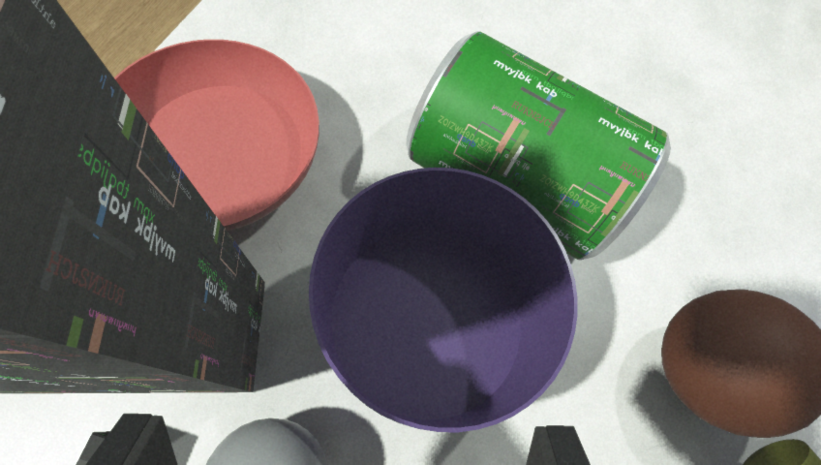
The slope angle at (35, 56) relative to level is 90 deg.
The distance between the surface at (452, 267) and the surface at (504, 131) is 78 mm.
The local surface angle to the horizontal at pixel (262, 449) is 36 deg.
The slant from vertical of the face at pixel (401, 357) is 90 deg.
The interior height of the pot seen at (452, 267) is 60 mm.
